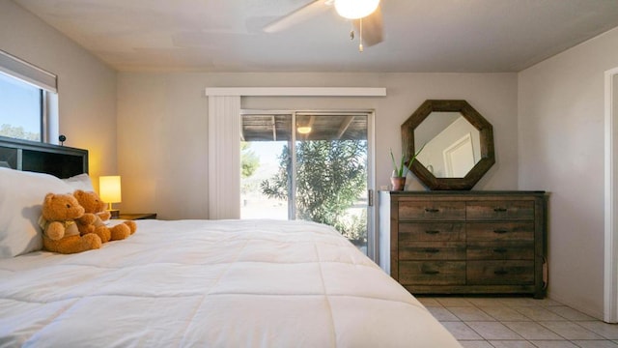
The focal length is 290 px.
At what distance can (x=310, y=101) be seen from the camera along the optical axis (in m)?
3.33

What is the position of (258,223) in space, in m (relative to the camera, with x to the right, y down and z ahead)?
(-0.37, 0.37, 2.12)

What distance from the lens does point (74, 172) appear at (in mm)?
2402

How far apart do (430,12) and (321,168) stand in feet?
6.25

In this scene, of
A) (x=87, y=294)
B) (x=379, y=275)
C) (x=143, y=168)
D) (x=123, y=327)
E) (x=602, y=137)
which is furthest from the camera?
(x=143, y=168)

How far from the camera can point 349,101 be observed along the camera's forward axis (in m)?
3.34

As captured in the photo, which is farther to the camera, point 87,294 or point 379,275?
point 379,275

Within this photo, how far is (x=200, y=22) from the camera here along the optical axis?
2.26 meters

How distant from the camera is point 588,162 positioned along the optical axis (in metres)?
2.54

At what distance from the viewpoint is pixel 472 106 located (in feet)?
11.0

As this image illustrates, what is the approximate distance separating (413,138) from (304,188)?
1.39m

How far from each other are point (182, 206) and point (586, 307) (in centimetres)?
406

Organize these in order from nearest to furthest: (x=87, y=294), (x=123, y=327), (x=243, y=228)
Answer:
1. (x=123, y=327)
2. (x=87, y=294)
3. (x=243, y=228)

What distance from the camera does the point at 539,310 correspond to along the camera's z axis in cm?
261

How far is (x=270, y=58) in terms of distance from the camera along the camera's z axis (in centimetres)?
291

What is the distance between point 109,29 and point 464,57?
326 cm

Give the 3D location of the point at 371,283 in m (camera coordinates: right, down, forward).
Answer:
(0.19, 0.33, 0.87)

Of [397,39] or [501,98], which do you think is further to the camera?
[501,98]

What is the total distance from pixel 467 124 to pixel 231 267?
3.27m

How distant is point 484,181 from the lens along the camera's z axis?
3.35 metres

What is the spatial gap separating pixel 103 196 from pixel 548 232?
4.38 metres

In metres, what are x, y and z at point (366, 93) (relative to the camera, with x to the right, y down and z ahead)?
(0.65, -0.92, 3.27)
